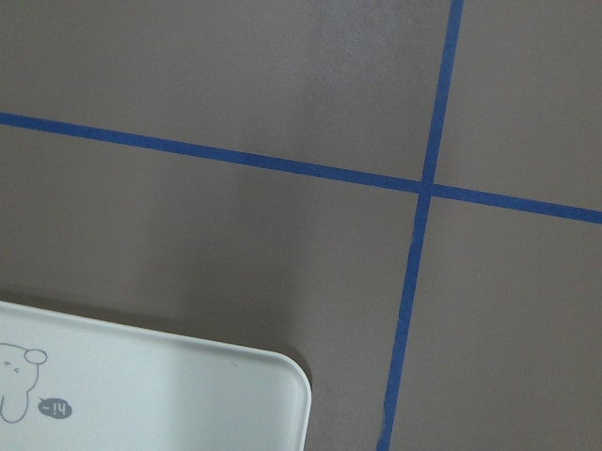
- What's the as-the-crow-flies distance from the spot at pixel (39,408) to the spot at pixel (429,137)? Measure in centimetres. Number only.
= 38.7
- what depth is the spot at pixel (315,284) at
Measure in centimetres. Number only.
= 35.2
- The spot at pixel (429,137) closer than 24 cm to the lens? Return a boolean.
= False
